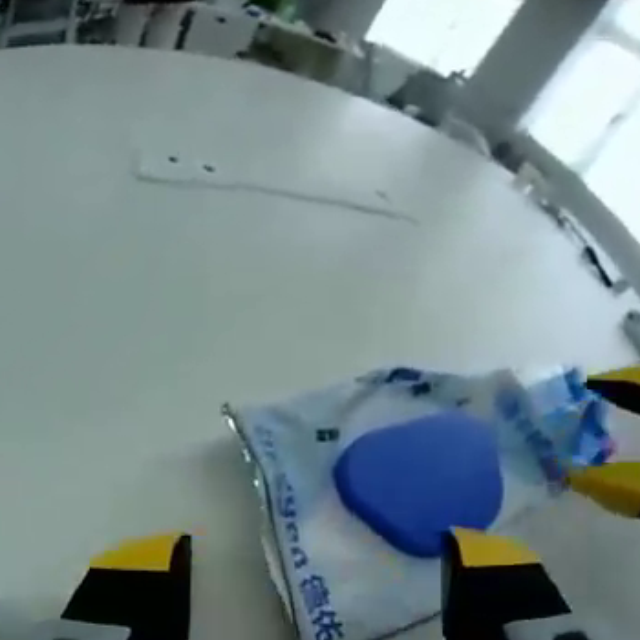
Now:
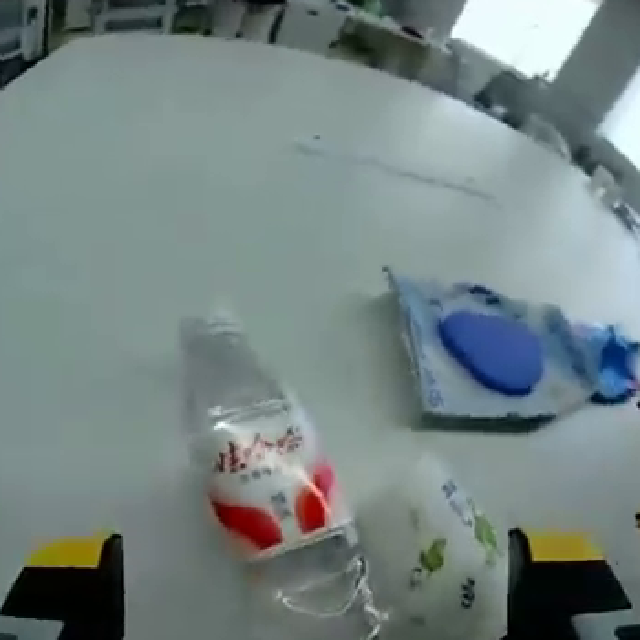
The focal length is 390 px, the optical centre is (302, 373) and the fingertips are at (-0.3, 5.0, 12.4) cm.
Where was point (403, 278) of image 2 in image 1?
[265, 411]
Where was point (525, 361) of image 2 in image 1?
[474, 484]
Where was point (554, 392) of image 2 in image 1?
[517, 518]
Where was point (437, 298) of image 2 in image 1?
[330, 424]
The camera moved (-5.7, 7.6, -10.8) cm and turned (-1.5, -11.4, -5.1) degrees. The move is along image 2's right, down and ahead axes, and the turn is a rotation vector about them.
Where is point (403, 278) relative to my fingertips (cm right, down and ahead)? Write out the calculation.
Same point in image 1: (265, 411)
Lens distortion: small
With the camera's turn undone = (265, 411) rotated by (1.5, 11.4, 5.1) degrees = (340, 401)
Parallax in y = 401 - 278 = 123 px
Pixels from centre = 401 - 373 = 28 px
Depth = (focal length * move down - pixels from centre * move ahead) / parallax = (390 * 7.6 - 28 * (-10.8)) / 123 = (2964 - (-302.4)) / 123 = 3266.4 / 123 = 26.6 cm
Right of the camera ~ 7.2 cm
Down from the camera ~ -6.7 cm
From the fingertips = (right, down, depth) - fingertips = (7.2, -6.7, 26.6) - (-0.3, 5.0, 12.4) = (7.5, -11.7, 14.2) cm
Between the fingers? no
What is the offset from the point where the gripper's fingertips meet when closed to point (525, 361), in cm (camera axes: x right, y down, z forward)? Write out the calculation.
Same point in image 1: (474, 484)
Lens distortion: too large to triangulate
Estimated depth ~ 27.9 cm
Right of the camera ~ 18.1 cm
Down from the camera ~ -1.0 cm
From the fingertips = (right, down, depth) - fingertips = (18.1, -1.0, 27.9) - (-0.3, 5.0, 12.4) = (18.4, -6.0, 15.5) cm
Between the fingers? no
